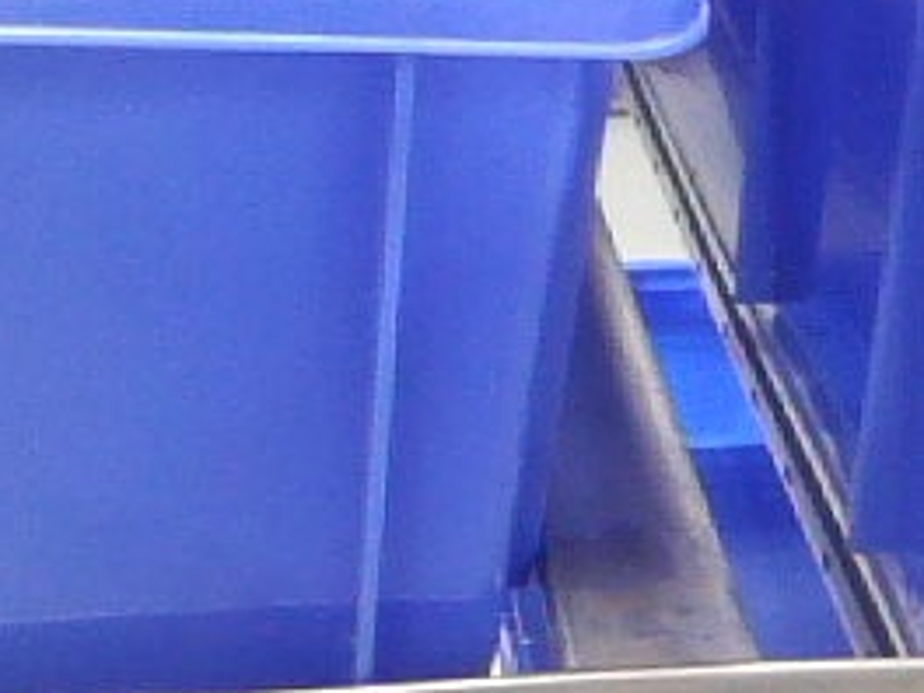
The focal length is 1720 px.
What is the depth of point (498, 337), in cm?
30.2
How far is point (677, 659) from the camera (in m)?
0.336
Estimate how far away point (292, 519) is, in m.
0.322
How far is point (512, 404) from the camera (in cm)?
31.1
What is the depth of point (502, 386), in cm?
30.9
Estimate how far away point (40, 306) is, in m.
0.292
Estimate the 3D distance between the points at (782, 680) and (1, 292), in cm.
16.5
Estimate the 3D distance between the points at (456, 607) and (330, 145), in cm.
10.4
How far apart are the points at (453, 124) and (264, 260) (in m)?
0.040
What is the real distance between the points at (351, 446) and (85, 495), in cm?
4.9
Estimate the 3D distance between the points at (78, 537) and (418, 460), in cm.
6.5
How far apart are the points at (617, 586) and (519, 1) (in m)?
0.145
